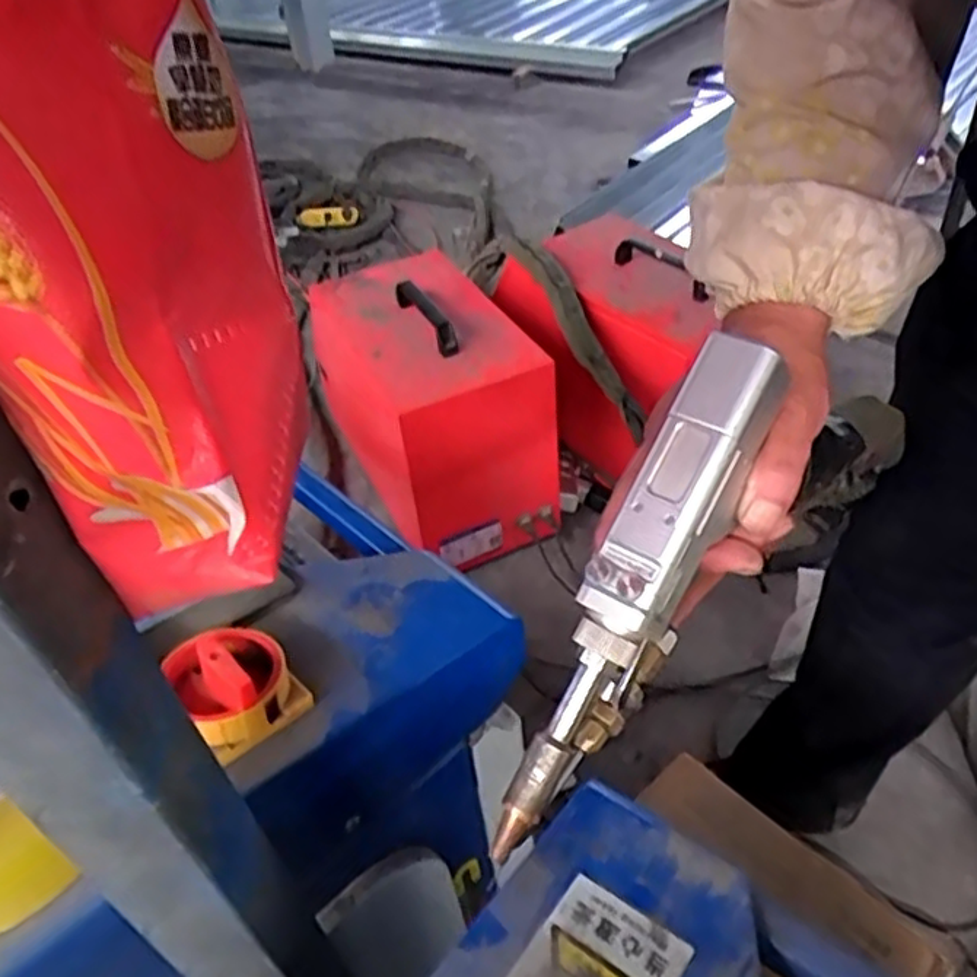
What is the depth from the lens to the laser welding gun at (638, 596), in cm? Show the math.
Edge pixels: (755, 340), (503, 862)
Real size parallel to the image plane ≈ 25.8 cm
Apparent size = √((755 - 503)² + (862 - 340)²) = 580 px
Focal length ≈ 820 px
Distance = focal length × real size / apparent size = 820 × 25.8 / 580 = 36.5 cm
